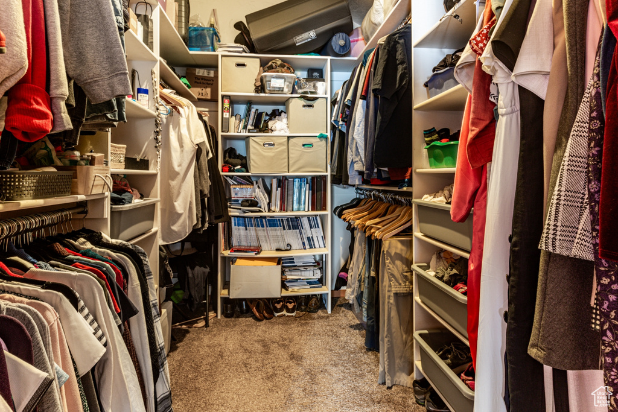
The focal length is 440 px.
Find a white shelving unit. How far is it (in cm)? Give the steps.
Position in the image: (241, 149)
Edge pixels: (271, 56), (283, 295)
Span in the image = sqrt((283 - 271)**2 + (295 - 56)**2) = 239 px
True span ~ 195.4 cm
Distance = focal length * true span / span in the image = 440 * 195.4 / 239 = 359.7 cm
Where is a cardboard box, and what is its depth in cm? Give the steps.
Position in the image: (255, 282)
Edge pixels: (230, 282), (280, 281)
Span in the image = sqrt((280 - 230)**2 + (282 - 281)**2) = 50 px
True span ~ 38.7 cm
Distance = focal length * true span / span in the image = 440 * 38.7 / 50 = 340.6 cm
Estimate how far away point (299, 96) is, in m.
3.429
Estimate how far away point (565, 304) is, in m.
1.209
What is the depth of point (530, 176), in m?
1.343
